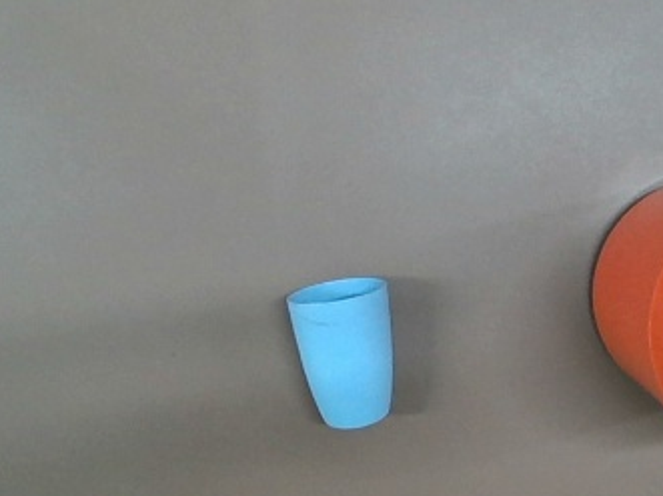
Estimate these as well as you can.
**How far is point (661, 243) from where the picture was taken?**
about 48.3 centimeters

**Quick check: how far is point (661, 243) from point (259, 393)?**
about 35.4 centimeters

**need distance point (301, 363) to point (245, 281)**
about 8.3 centimeters

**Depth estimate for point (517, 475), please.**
about 64.6 centimeters

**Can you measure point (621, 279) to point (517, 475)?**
about 20.9 centimeters

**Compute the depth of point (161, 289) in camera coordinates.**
about 67.0 centimeters

